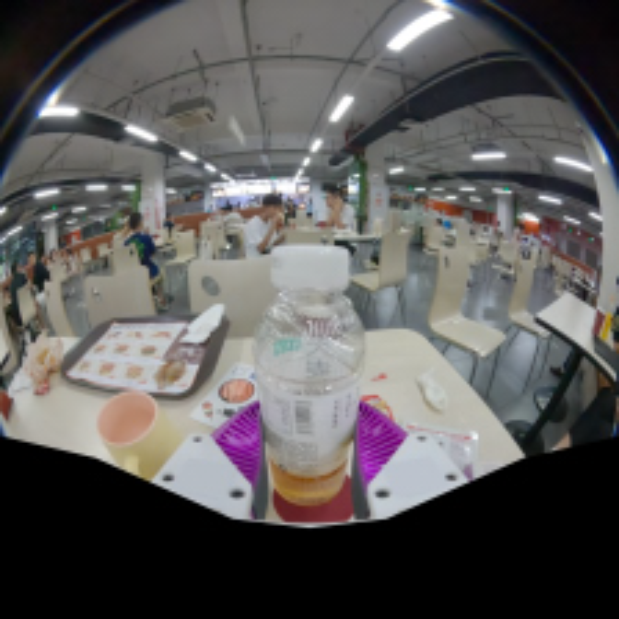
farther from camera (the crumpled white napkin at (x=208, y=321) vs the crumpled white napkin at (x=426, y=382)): the crumpled white napkin at (x=208, y=321)
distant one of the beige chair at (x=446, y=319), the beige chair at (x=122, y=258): the beige chair at (x=122, y=258)
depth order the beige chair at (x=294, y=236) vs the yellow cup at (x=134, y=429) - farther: the beige chair
